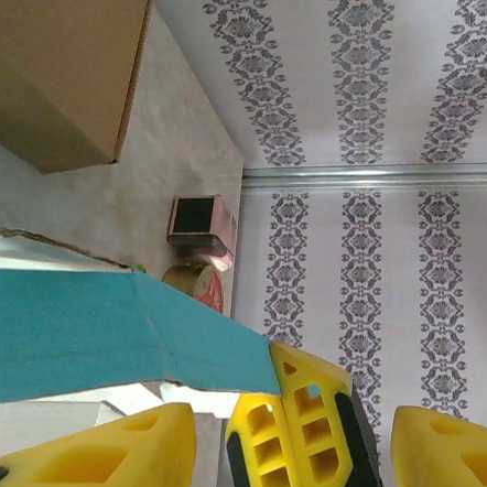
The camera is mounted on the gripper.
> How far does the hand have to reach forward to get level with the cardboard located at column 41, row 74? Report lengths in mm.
~162 mm.
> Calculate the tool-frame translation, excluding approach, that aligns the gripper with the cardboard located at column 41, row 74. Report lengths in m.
0.125 m to the left, 0.065 m up.
